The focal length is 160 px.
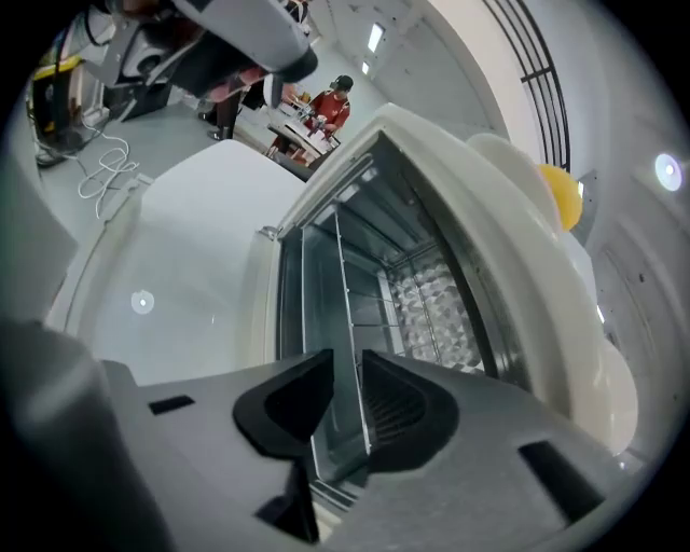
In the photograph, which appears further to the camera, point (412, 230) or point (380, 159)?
point (412, 230)

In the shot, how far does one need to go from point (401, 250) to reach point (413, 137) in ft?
0.838

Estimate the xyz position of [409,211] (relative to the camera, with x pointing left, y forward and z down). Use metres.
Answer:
(-0.097, 0.233, -0.090)

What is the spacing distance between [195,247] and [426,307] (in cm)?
38.8

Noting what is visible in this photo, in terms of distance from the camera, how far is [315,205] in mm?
204

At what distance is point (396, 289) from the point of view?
1.129 ft

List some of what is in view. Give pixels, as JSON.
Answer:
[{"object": "wire rack", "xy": [355, 314]}, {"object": "flat grey sheet", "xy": [320, 322]}]

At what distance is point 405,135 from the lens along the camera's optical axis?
9.2 cm

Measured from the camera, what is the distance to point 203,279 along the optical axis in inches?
6.52

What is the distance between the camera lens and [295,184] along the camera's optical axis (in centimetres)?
41.0

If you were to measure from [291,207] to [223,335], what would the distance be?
192 mm

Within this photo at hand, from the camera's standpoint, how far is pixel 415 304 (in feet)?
1.000

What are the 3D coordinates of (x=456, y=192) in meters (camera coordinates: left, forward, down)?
(-0.050, 0.061, -0.035)

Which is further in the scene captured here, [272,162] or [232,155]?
[272,162]

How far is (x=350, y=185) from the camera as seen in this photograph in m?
0.185

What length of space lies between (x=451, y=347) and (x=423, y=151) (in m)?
0.289

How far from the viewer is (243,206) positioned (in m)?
0.253

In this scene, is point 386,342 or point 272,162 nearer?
point 386,342
